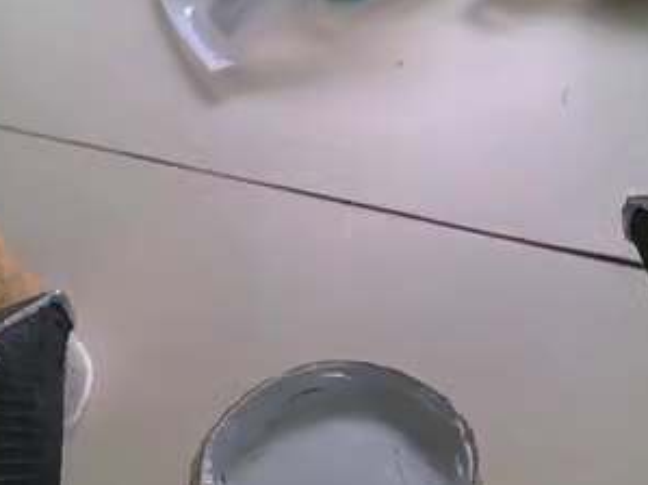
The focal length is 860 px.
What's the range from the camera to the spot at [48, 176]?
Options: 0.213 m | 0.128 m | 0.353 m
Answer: 0.353 m
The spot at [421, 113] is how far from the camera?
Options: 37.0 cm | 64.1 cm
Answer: 37.0 cm
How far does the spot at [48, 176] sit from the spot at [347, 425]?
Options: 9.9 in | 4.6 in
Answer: 9.9 in
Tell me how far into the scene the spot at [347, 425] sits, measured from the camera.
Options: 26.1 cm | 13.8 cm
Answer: 13.8 cm
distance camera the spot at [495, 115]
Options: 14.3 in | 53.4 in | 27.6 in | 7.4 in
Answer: 14.3 in
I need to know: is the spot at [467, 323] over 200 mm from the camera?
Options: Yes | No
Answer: Yes
